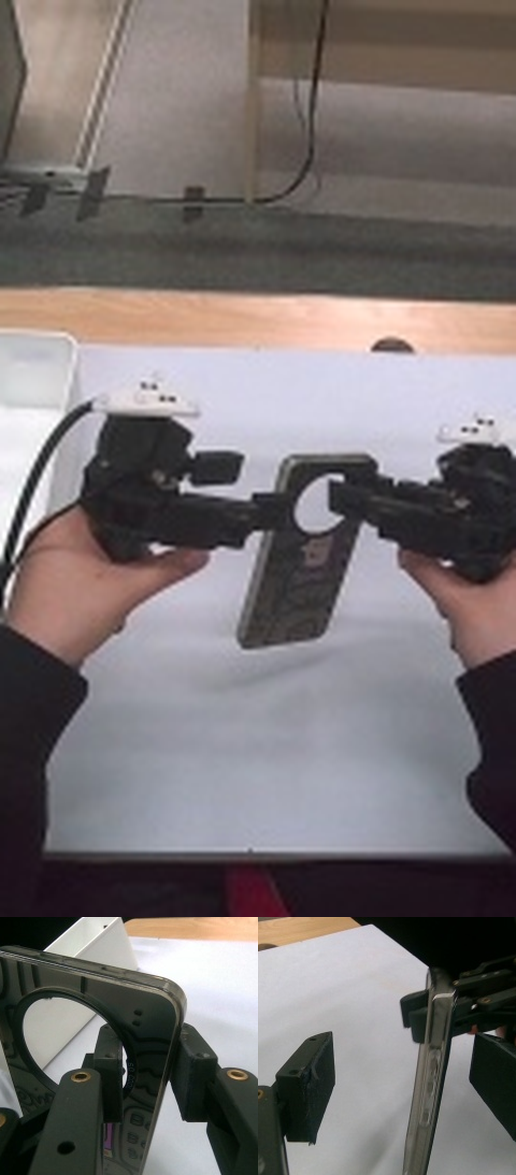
The point at (x=439, y=1144) sits twenty-seven centimetres from the camera.
The case at pixel (x=431, y=1078) sits ten centimetres from the camera.
The vector from the point at (x=433, y=1066) to the point at (x=360, y=1058) has a length of twenty-one centimetres.
